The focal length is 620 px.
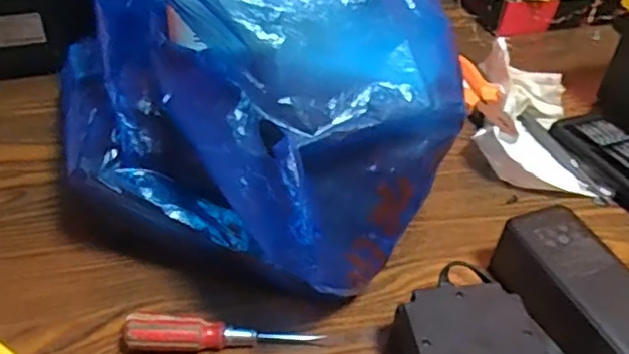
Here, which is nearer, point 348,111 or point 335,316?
point 348,111

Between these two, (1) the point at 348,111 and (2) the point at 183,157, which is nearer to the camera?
(1) the point at 348,111

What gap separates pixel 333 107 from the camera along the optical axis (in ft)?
1.14

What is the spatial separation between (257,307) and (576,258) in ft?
0.70

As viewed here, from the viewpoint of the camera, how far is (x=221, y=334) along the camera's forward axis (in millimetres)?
389

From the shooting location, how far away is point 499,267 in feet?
1.47

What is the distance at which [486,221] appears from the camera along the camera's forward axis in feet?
1.66

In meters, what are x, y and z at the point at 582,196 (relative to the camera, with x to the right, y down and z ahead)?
(0.217, 0.017, 0.522)

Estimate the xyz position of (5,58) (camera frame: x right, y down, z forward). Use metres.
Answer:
(-0.291, -0.111, 0.576)

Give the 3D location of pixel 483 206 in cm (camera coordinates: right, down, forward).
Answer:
(13.6, 2.5, 51.5)

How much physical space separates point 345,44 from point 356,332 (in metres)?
0.19

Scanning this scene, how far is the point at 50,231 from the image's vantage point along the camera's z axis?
0.47 metres

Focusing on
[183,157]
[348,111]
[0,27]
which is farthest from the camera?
[0,27]

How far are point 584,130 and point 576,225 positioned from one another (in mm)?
150

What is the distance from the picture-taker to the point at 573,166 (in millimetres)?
544

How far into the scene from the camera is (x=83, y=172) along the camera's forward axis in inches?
15.82

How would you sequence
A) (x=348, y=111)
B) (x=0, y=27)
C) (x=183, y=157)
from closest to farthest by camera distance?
1. (x=348, y=111)
2. (x=183, y=157)
3. (x=0, y=27)

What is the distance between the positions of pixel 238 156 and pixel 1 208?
25.9cm

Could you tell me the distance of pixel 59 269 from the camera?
0.45m

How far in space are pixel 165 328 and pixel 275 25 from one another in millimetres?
197

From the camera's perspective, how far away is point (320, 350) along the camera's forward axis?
404 millimetres

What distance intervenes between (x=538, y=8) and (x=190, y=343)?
0.52 m

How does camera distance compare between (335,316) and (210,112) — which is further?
(335,316)
